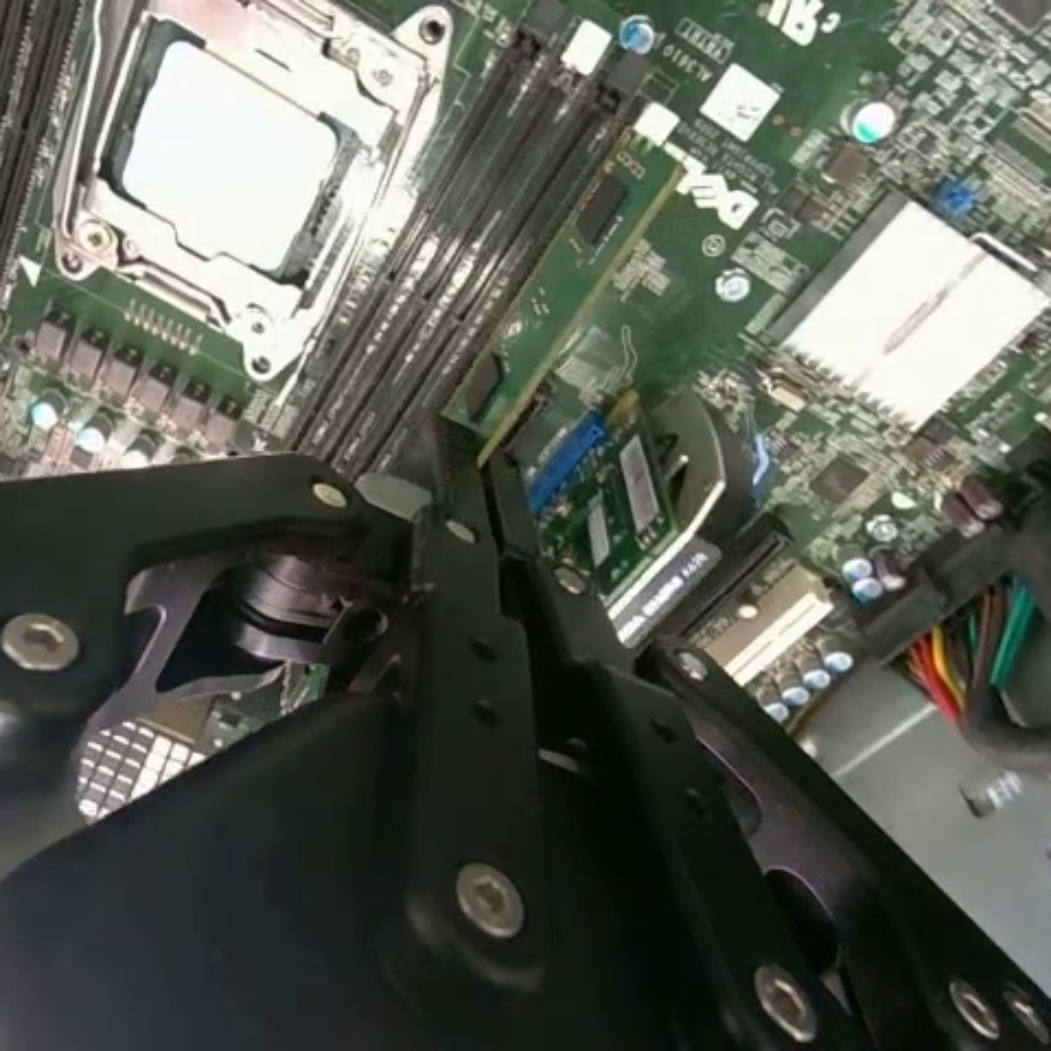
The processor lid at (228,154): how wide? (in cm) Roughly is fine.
4 cm
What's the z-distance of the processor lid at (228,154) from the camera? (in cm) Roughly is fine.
20 cm
